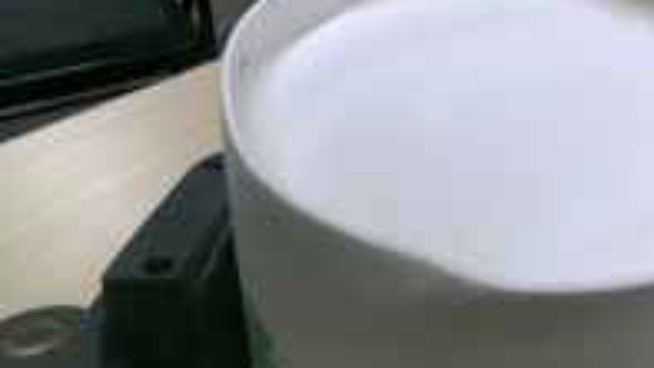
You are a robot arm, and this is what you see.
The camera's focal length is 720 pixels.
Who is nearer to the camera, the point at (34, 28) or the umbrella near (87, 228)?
I don't see the umbrella anywhere in the frame.
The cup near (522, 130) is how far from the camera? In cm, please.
Maybe 6.8 cm.
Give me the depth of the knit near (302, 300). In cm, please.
This photo doesn't show any knit.
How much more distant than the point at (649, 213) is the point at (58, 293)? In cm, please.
32.5 cm farther.
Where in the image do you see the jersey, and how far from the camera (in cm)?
I don't see the jersey anywhere in the frame.
